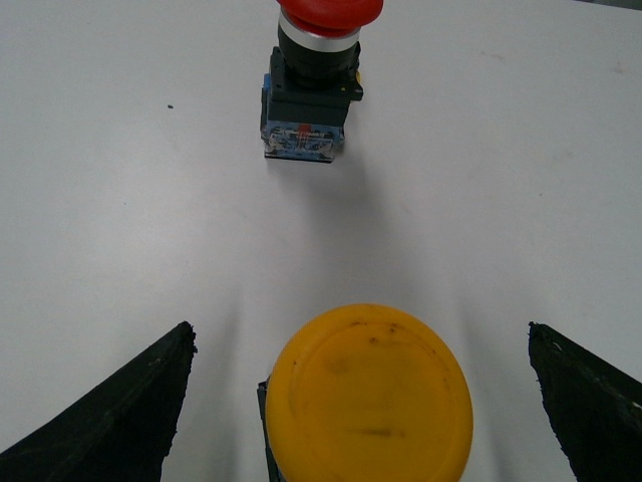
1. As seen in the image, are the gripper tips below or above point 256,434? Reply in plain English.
The gripper tips appear above point 256,434 in the image.
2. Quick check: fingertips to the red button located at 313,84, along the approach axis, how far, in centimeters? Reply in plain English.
Along the gripper's pointing direction, the red button located at 313,84 lies ahead of the fingertips by 8.2 centimeters.
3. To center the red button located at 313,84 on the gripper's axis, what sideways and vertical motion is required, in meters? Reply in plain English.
To center the red button located at 313,84 on the tool axis, the gripper moves 0.011 meters to the left and 0.048 meters up.
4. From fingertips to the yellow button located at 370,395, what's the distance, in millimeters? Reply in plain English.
The gap from the gripper tips to the yellow button located at 370,395 is around 32 millimeters.
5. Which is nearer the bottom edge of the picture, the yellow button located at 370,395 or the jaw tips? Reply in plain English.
The yellow button located at 370,395 is closer to the bottom edge than the jaw tips.
